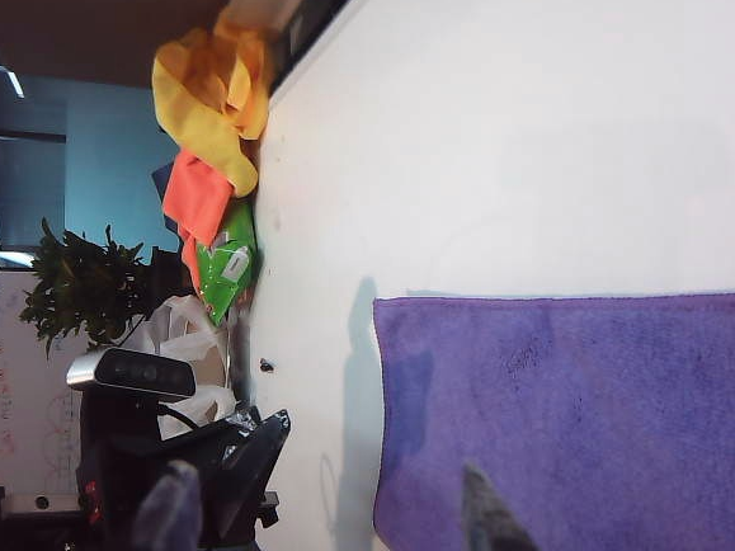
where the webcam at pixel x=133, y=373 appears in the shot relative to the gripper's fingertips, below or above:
above
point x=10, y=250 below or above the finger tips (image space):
above
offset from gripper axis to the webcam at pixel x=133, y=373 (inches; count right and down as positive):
(-5.7, 6.5)
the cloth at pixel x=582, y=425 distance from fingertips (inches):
6.2
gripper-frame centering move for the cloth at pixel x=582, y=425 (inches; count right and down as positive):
(3.2, 3.7)
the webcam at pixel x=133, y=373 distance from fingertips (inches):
11.4
